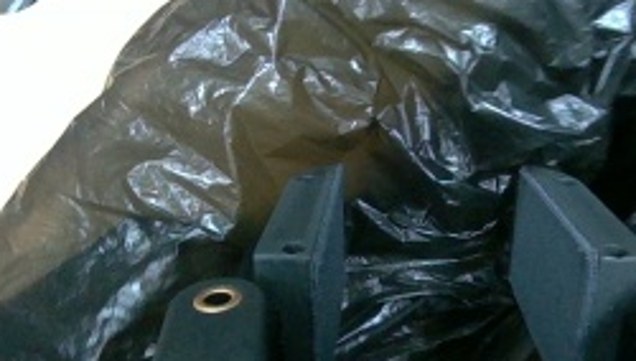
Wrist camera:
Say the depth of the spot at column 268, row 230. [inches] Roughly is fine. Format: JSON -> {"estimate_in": 3}
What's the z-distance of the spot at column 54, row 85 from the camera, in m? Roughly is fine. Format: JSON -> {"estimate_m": 0.33}
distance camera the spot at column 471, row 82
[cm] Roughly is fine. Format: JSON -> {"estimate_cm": 10}
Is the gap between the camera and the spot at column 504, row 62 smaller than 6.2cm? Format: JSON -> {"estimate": false}
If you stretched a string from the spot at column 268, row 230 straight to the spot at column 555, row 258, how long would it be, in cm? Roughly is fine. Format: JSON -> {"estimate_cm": 4}
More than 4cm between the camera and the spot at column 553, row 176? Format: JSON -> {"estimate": true}
